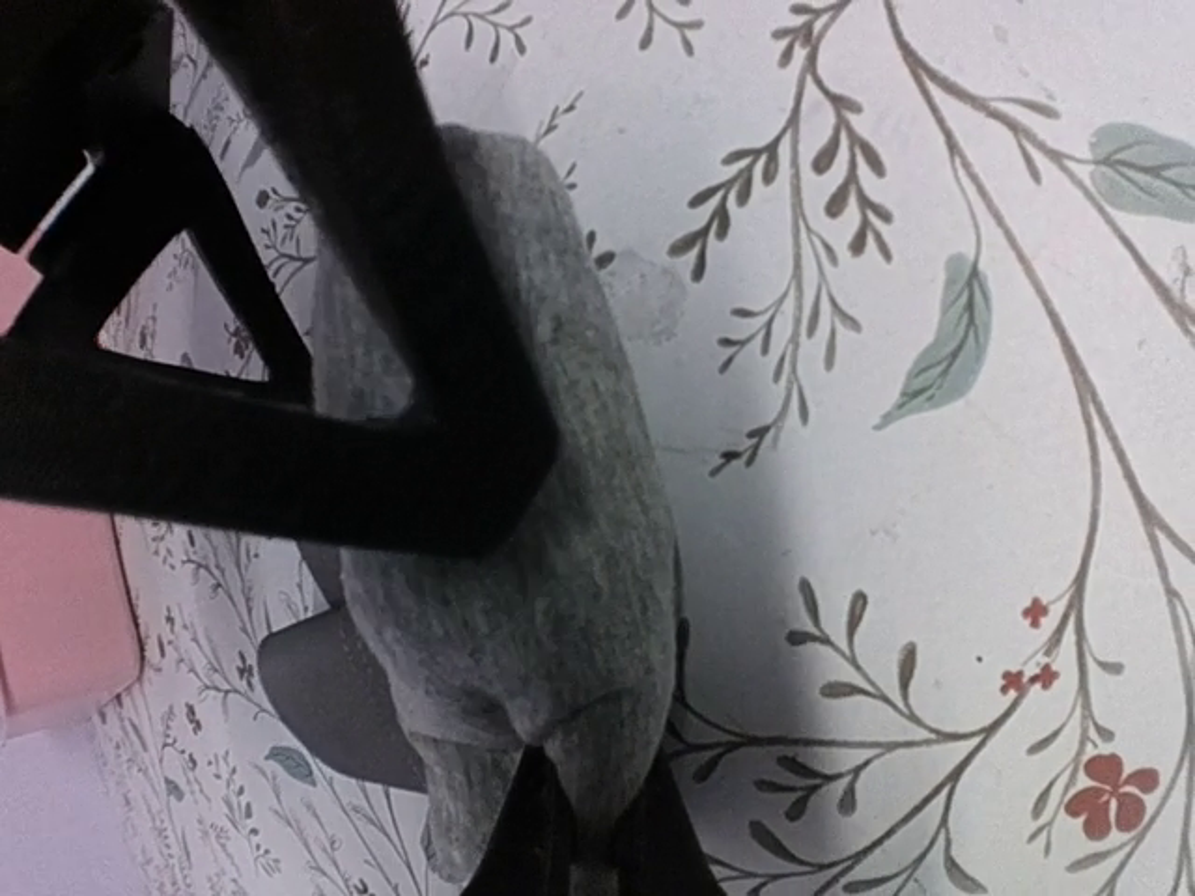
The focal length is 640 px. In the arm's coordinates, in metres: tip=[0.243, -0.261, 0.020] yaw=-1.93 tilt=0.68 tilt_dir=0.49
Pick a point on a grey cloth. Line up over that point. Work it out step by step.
Grey cloth: at (542, 644)
Spot straight below the gripper: (644, 720)
Gap right in the image ≈ 0.007 m (measured parallel to the ground, though from here the point appears left of the landing spot)
Gap up in the image ≈ 0.028 m
Image right, in the arm's axes = (cos(yaw), sin(yaw)) = (cos(-1.93), sin(-1.93)) = (-0.352, -0.936)
Image up, in the arm's axes = (-sin(yaw), cos(yaw)) = (0.936, -0.352)
Move = gap right · image right + gap up · image up = 0.007 · (-0.352, -0.936) + 0.028 · (0.936, -0.352) = (0.024, -0.016) m
Goal = tip + move = (0.243, -0.261) + (0.024, -0.016) = (0.267, -0.277) m
Length of the move = √(0.024² + (-0.016)²) = 0.029 m
Lined up before moving (within 0.02 m)? 0.029 ≥ 0.02, so no
